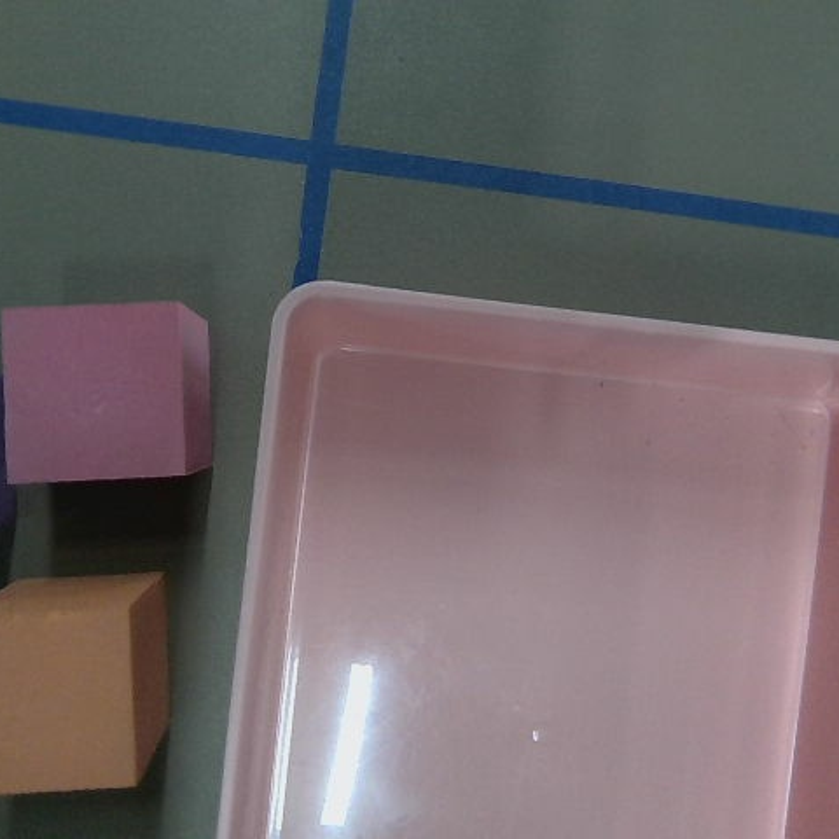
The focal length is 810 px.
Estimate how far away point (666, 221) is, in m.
0.349
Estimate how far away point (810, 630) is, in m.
0.350
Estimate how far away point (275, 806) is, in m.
0.338
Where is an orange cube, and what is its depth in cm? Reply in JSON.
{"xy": [58, 659], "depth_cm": 27.2}
